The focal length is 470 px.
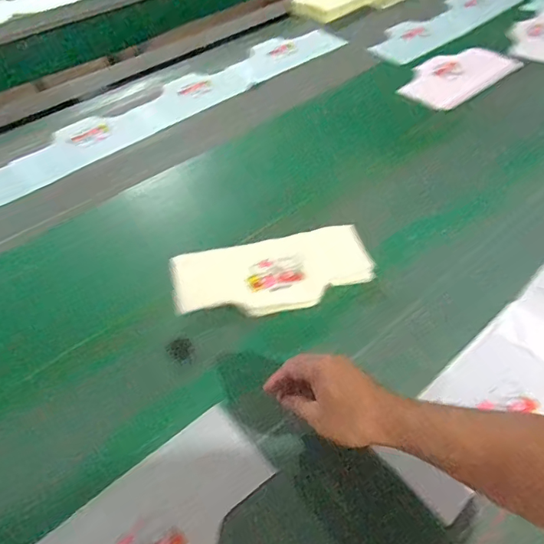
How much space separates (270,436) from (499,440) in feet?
0.85

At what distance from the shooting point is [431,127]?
0.99 m

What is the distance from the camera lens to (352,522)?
51.6cm

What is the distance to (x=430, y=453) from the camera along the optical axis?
432 mm

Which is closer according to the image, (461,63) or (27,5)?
(461,63)

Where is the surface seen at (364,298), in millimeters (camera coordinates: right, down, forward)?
(131, 38, 675)

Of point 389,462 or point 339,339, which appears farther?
point 339,339

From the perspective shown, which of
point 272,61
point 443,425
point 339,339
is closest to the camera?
point 443,425

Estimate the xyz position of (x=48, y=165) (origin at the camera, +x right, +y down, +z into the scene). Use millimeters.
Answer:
(-460, -219, 978)

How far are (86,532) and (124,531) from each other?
0.04 m

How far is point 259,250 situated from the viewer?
0.75m

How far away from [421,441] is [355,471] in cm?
13.4

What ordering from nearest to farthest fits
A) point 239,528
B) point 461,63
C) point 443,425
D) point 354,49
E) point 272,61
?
point 443,425, point 239,528, point 461,63, point 272,61, point 354,49

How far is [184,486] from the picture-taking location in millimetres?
530

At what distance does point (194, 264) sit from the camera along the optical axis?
73.1cm

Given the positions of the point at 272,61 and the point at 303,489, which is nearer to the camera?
the point at 303,489

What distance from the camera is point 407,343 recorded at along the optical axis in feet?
2.16

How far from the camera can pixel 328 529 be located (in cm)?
51.4

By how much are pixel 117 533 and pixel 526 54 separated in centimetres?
136.5

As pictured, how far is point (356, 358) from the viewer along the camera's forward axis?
0.67 meters

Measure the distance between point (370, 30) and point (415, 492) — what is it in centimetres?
123.8

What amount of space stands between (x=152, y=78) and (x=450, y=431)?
3.765 ft

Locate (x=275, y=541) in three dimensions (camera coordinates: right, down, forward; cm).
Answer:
(0.4, 28.8, 50.8)
